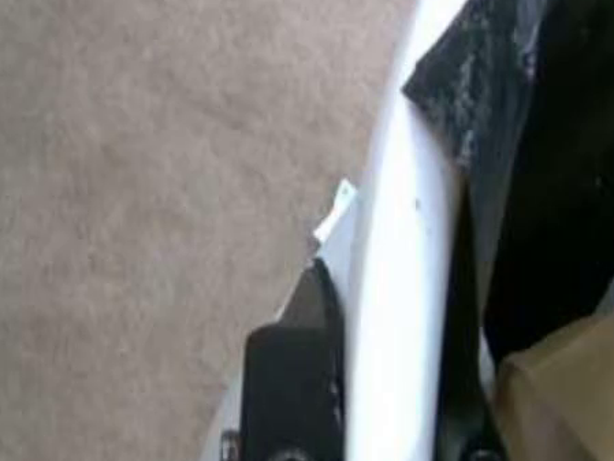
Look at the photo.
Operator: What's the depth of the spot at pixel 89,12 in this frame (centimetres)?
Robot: 69.7
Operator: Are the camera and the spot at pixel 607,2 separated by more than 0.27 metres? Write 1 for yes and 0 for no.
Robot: 0
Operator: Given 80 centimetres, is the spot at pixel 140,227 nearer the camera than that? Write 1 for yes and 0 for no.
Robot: 1
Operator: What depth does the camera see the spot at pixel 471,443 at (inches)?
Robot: 3.7
